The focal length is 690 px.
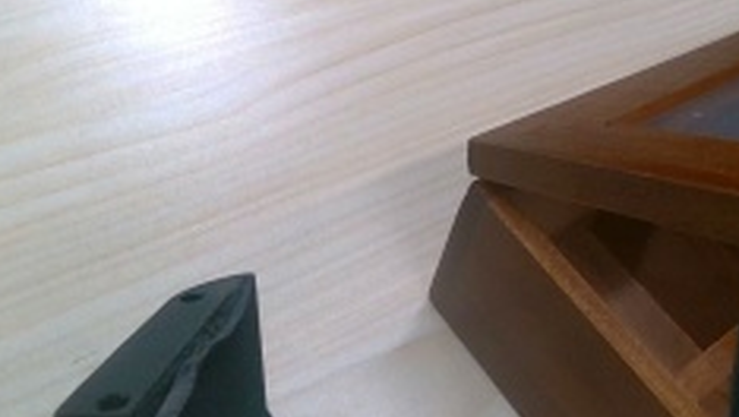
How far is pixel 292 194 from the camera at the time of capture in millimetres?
221

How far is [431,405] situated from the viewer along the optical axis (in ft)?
0.596

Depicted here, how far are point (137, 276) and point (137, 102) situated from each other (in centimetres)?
6.8

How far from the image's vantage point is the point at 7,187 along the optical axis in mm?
209

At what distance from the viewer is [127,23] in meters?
0.261

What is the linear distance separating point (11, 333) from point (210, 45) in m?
0.124

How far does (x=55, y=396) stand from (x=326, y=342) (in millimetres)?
68

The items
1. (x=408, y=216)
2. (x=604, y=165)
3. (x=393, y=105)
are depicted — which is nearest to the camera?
(x=604, y=165)

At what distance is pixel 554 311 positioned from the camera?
0.158 metres

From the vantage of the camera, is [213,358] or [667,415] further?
[667,415]

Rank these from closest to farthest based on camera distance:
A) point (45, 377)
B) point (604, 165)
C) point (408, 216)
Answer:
point (604, 165) < point (45, 377) < point (408, 216)

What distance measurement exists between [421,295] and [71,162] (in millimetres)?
113

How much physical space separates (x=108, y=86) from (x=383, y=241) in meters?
0.106

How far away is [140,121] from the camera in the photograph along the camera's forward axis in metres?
0.232

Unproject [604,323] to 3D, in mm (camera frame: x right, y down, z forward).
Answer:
(52, 25, 145)

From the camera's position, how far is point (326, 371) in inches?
7.25

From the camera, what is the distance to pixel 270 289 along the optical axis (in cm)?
19.9

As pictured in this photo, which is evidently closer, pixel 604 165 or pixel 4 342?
pixel 604 165

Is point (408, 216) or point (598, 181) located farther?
point (408, 216)

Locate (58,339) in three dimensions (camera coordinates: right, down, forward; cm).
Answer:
(-7.9, 3.4, 18.1)

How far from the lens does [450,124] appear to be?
252 millimetres

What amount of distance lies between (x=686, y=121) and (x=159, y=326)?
121 mm

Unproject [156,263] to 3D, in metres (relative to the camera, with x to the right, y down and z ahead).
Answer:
(-0.060, 0.016, 0.199)
